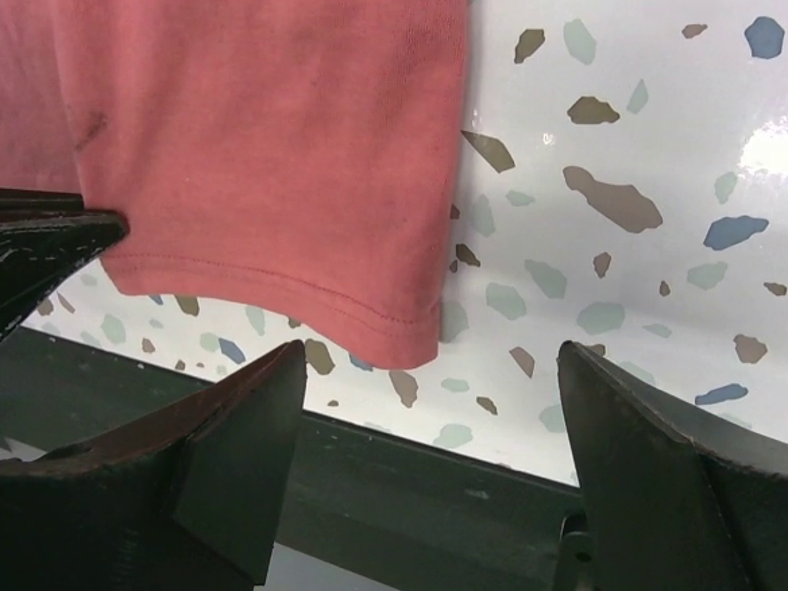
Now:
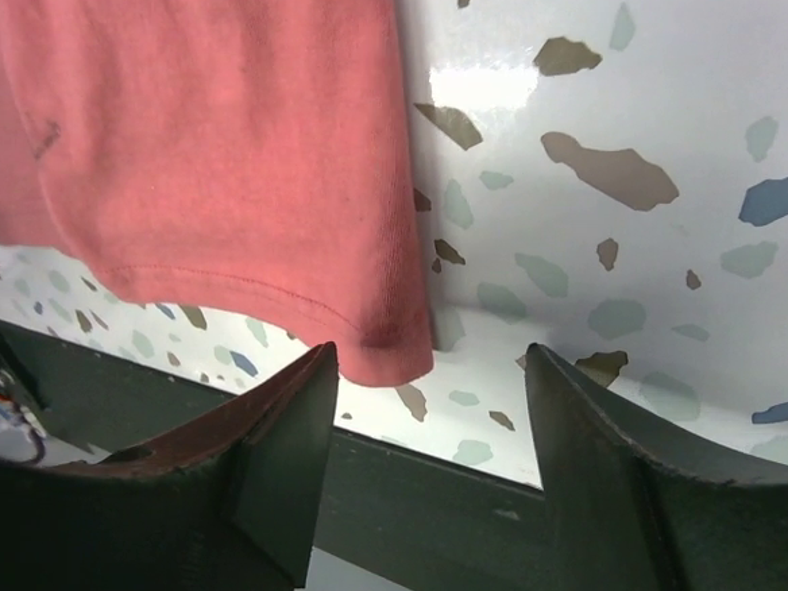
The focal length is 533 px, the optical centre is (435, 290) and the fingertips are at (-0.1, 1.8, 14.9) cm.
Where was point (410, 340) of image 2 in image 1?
[425, 330]
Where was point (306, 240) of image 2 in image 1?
[340, 237]
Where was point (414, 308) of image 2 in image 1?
[433, 301]
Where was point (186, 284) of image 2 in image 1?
[198, 274]
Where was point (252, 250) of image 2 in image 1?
[280, 244]
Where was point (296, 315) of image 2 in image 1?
[314, 304]
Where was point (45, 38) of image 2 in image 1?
[106, 34]
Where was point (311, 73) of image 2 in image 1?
[375, 97]
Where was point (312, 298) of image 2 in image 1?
[335, 290]
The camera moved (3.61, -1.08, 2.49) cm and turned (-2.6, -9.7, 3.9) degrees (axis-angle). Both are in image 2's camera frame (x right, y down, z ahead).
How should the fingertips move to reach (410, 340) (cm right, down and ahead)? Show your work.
Same point in image 1: (425, 330)
Lens distortion: small
Without the rotation = (425, 330) rotated by (2.6, 9.7, -3.9) degrees = (518, 304)
Parallax in x = 518 - 410 = 108 px
Pixels from centre = 518 - 435 = 83 px
Depth = (focal length * move right - pixels from centre * move ahead) / parallax = (533 * 3.61 - 83 * 2.49) / 108 = (1924.13 - 206.67) / 108 = 1717.46 / 108 = 15.9 cm
Right of the camera = (x - centre x) * depth / focal length = (410 - 435) * 15.9 / 533 = -0.7 cm
Down from the camera = (y - centre y) * depth / focal length = (340 - 290) * 15.9 / 533 = 1.5 cm
Offset = (right, down, depth) - fingertips = (-0.7, 1.5, 15.9) - (-0.1, 1.8, 14.9) = (-0.6, -0.3, 1.0) cm
Between the fingers? maybe
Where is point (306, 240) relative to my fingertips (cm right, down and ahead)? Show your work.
Same point in image 1: (340, 237)
Lens distortion: small
Without the rotation = (340, 237) rotated by (2.6, 9.7, -3.9) degrees = (427, 217)
Parallax in x = 427 - 306 = 121 px
Pixels from centre = 427 - 435 = -8 px
Depth = (focal length * move right - pixels from centre * move ahead) / parallax = (533 * 3.61 - (-8) * 2.49) / 121 = (1924.13 - (-19.92)) / 121 = 1944.05 / 121 = 16.1 cm
Right of the camera = (x - centre x) * depth / focal length = (306 - 435) * 16.1 / 533 = -3.9 cm
Down from the camera = (y - centre y) * depth / focal length = (240 - 290) * 16.1 / 533 = -1.5 cm
Offset = (right, down, depth) - fingertips = (-3.9, -1.5, 16.1) - (-0.1, 1.8, 14.9) = (-3.8, -3.3, 1.2) cm
Between the fingers? no
